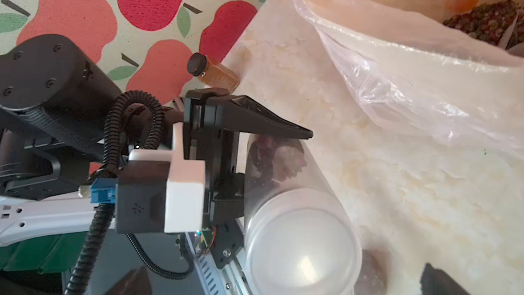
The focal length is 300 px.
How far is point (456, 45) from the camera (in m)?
0.167
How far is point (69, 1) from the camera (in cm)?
54.1
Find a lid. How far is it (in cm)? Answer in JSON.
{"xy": [302, 246], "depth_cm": 13.3}
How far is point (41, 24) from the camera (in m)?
0.539
